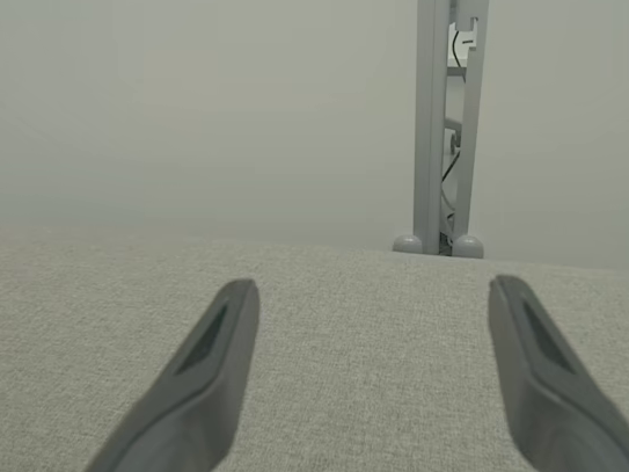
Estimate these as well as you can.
Query: Is it the case that the point at (512, 110) is closer to the camera than the point at (77, 193)? (yes/no)
Result: yes
Query: i need the depth for the point at (360, 153)
Result: 688 millimetres
Query: What is the distance between the camera and the point at (257, 9)?
Result: 637 millimetres
Query: Tell me whether the point at (589, 414) is closer to the camera than the point at (582, 184). (yes/no)
Result: yes
Query: How far is the point at (236, 150) from where the picture was taken?
Result: 718 millimetres
